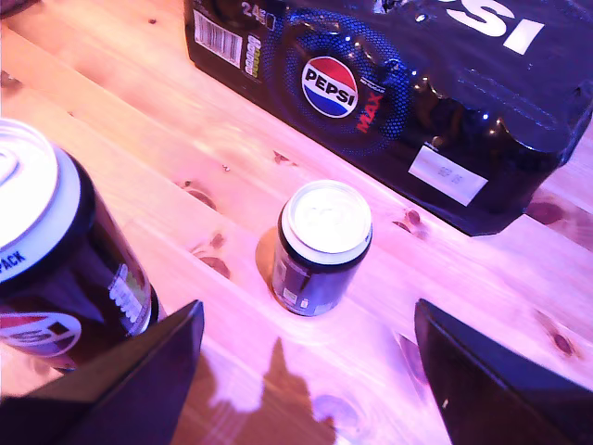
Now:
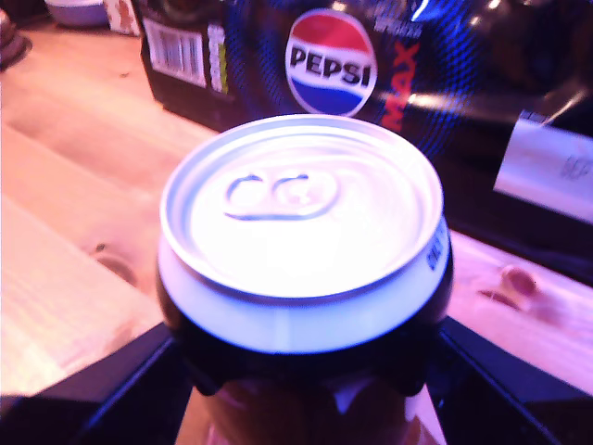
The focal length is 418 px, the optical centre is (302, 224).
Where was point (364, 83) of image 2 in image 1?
[349, 103]
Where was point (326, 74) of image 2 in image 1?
[327, 91]
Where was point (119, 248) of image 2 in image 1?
[199, 185]
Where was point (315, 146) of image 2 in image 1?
[344, 193]
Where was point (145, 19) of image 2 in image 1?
[196, 11]
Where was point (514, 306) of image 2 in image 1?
[408, 230]
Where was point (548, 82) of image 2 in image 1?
[438, 132]
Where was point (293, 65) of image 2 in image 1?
[307, 79]
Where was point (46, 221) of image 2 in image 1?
[145, 161]
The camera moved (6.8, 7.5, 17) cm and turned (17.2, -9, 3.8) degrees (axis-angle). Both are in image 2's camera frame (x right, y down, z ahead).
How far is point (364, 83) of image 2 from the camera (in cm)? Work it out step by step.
In image 1: (349, 103)
Lens distortion: small
With the camera's turn undone = (349, 103) rotated by (-17.2, 9, -3.8) degrees = (410, 225)
Parallax in y = 225 − 83 = 142 px
Pixels from centre = 225 − 224 = 1 px
Depth = (focal length × move down − pixels from centre × move ahead) ÷ parallax = (418 × 7.5 − 1 × 17) ÷ 142 = (3135 − 17) ÷ 142 = 3118 ÷ 142 = 22.0 cm
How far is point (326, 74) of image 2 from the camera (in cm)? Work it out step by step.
In image 1: (327, 91)
Lens distortion: small
With the camera's turn undone = (327, 91) rotated by (-17.2, 9, -3.8) degrees = (387, 216)
Parallax in y = 216 − 74 = 142 px
Pixels from centre = 216 − 224 = -8 px
Depth = (focal length × move down − pixels from centre × move ahead) ÷ parallax = (418 × 7.5 − (-8) × 17) ÷ 142 = (3135 − (-136)) ÷ 142 = 3271 ÷ 142 = 23.0 cm
